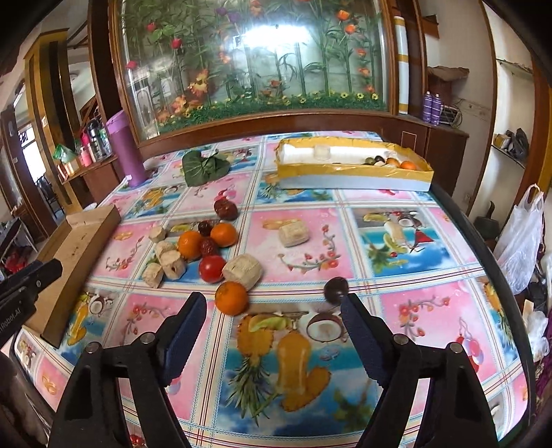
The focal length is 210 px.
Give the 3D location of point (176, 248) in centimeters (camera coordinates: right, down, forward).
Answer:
(-12.4, 1.4, 25.5)

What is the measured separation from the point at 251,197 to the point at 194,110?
1206 mm

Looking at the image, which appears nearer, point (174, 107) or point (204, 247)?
point (204, 247)

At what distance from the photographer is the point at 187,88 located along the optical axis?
1027mm

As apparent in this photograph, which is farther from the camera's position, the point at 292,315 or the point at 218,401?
the point at 292,315

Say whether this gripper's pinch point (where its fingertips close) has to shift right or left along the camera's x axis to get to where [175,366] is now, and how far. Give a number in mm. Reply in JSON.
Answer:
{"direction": "left", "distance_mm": 39}

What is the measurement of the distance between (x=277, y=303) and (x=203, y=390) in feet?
0.358

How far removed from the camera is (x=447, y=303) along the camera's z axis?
0.160m

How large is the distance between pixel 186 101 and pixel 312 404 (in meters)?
1.515

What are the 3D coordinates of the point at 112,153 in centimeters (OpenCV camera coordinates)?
(-126.8, -66.8, 122.1)

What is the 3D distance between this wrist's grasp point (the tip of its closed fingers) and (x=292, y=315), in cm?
7.0

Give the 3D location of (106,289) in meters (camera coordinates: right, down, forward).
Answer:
(-0.236, 0.074, 0.226)

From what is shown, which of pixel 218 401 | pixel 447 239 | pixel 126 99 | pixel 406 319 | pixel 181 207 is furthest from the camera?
pixel 126 99

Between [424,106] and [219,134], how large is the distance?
1369mm

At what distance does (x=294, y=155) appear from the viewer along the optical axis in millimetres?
461

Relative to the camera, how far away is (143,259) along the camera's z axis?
0.266 m

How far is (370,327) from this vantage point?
0.076 meters

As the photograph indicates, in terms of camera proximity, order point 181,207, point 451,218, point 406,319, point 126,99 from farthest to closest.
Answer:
point 126,99
point 181,207
point 451,218
point 406,319

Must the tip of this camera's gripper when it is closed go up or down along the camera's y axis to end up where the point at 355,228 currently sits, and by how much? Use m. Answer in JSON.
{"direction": "up", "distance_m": 0.049}

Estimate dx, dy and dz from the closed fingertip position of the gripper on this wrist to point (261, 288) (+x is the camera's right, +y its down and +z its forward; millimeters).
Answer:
(-13, 16, 85)

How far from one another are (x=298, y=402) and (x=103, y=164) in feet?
5.745

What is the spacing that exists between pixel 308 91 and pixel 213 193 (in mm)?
1149

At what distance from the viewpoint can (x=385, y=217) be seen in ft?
0.897

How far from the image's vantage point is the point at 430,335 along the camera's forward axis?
14.2cm

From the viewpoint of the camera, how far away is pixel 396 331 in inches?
6.12

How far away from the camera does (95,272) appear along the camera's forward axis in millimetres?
255

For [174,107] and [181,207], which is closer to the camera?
[181,207]
